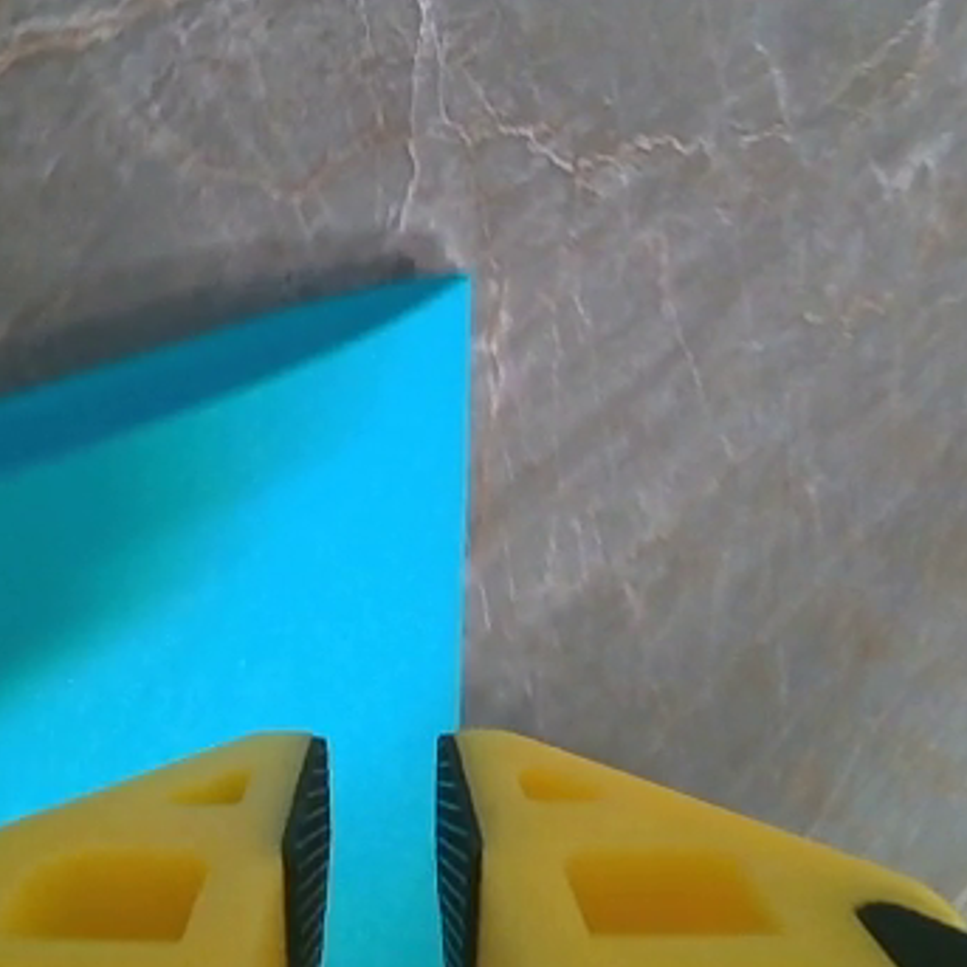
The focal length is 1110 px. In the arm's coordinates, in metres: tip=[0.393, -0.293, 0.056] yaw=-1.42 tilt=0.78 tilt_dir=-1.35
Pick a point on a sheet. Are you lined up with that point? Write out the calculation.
Sheet: pixel (15, 618)
Spot straight below the gripper: (156, 611)
Offset right in the image ~ -0.015 m
Offset up in the image ~ 0.006 m
Image right, in the arm's axes = (cos(yaw), sin(yaw)) = (cos(-1.42), sin(-1.42)) = (0.150, -0.989)
Image up, in the arm's axes = (-sin(yaw), cos(yaw)) = (0.989, 0.150)
Move = offset right * image right + offset up * image up = -0.015 * (0.150, -0.989) + 0.006 * (0.989, 0.150) = (0.004, 0.016) m
Target = tip + move = (0.393, -0.293) + (0.004, 0.016) = (0.397, -0.277) m
Distance to move = sqrt(0.004**2 + 0.016**2) = 0.016 m
Lined up (within 0.02 m)? 0.016 < 0.02, so yes
